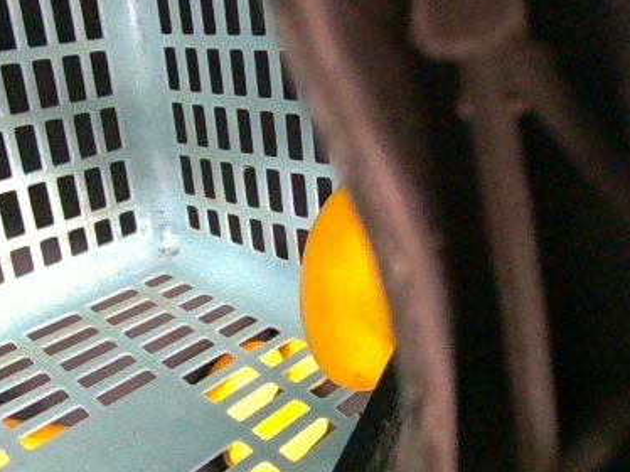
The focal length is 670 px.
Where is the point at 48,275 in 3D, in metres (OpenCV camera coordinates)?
(-0.122, 0.018, 0.325)

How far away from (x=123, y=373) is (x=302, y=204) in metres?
0.10

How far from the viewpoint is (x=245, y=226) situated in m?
0.33

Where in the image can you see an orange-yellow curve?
[346,292]

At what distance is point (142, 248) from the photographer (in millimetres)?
353

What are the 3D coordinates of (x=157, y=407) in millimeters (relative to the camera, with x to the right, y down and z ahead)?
(-59, 65, 266)

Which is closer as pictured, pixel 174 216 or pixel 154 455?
pixel 154 455

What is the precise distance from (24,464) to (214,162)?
0.15 m

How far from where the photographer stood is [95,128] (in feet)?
1.05

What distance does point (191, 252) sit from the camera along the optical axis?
0.35 meters

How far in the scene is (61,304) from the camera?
330 mm

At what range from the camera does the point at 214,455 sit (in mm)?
243

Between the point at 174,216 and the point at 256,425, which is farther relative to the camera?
the point at 174,216

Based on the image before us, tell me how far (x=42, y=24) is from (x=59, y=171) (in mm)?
64

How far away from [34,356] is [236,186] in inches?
4.42

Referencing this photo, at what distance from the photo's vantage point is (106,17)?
0.31 m

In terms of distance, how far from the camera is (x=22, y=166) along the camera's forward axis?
0.994 feet
